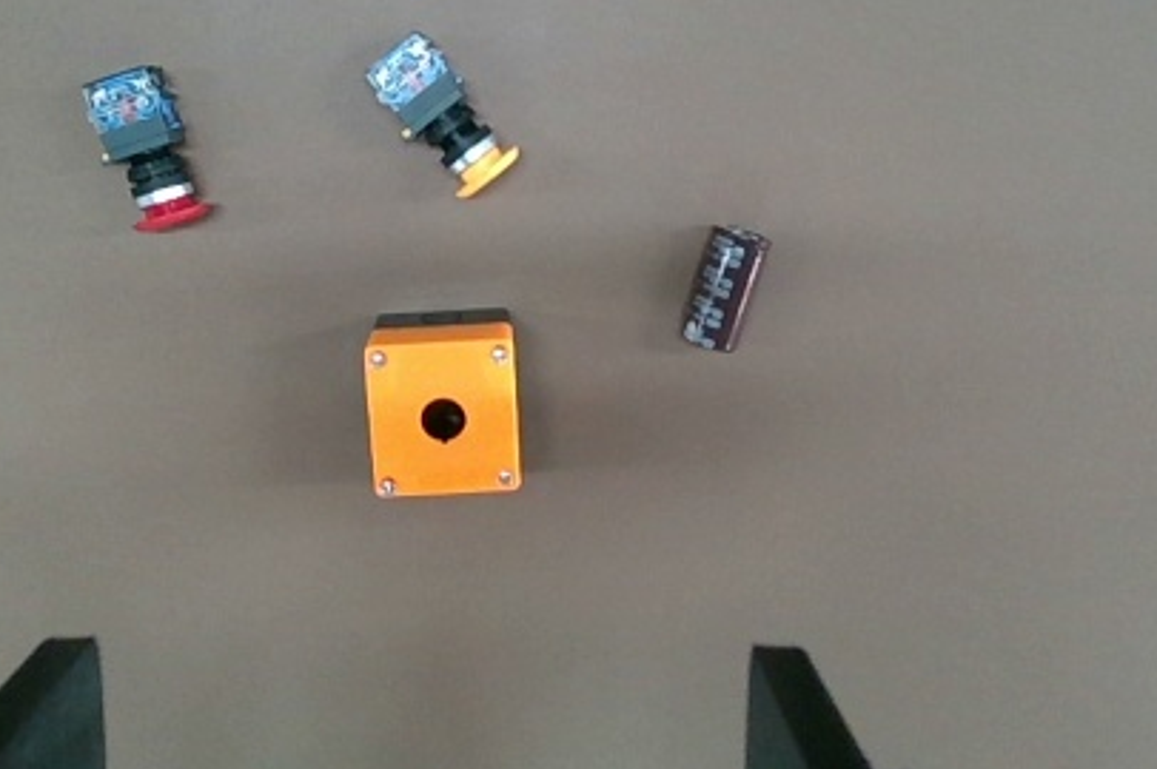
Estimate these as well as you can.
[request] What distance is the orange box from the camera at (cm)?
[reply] 53.0
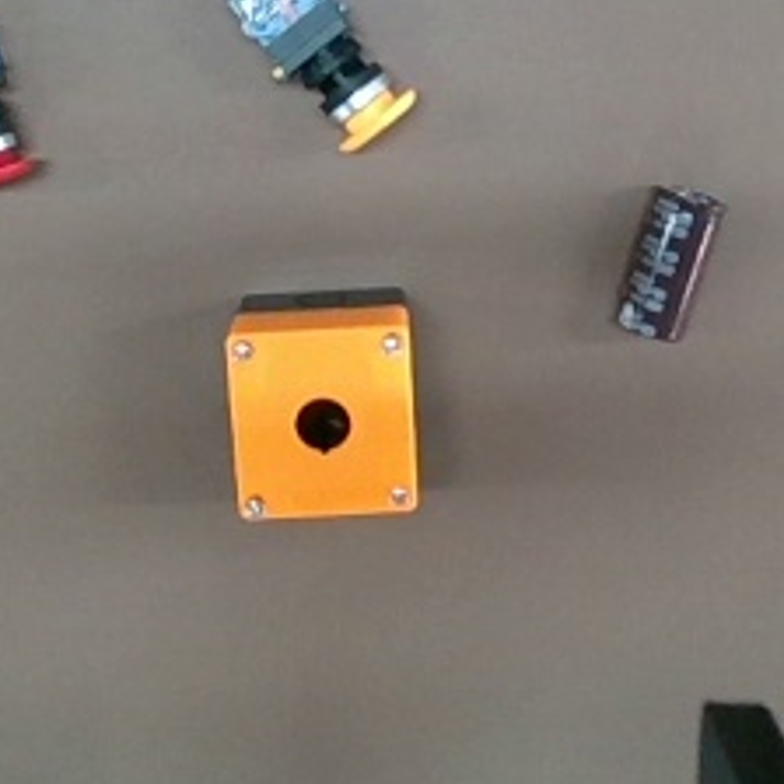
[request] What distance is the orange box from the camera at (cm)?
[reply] 53.1
